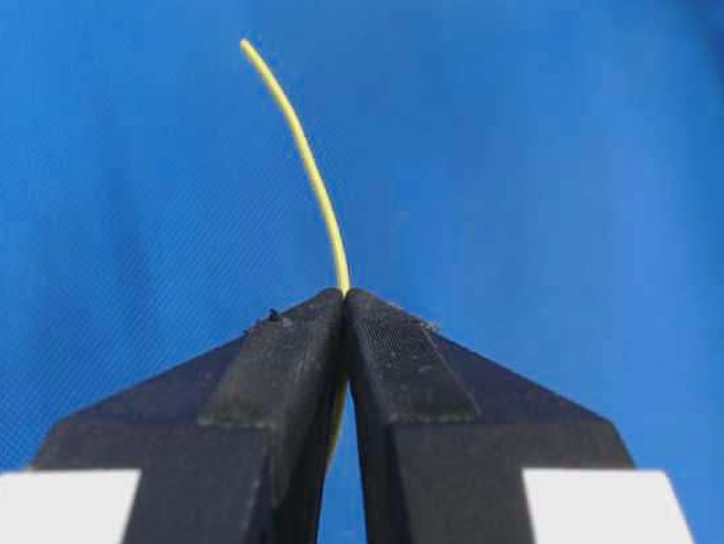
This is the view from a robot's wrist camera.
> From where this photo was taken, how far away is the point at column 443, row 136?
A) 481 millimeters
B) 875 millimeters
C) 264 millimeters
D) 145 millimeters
C) 264 millimeters
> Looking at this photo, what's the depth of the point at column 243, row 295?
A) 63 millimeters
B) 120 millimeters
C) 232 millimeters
C) 232 millimeters
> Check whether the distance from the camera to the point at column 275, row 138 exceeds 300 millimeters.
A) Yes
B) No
B) No
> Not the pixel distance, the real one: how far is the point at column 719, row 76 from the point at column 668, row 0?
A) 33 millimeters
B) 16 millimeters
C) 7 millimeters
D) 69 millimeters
A) 33 millimeters
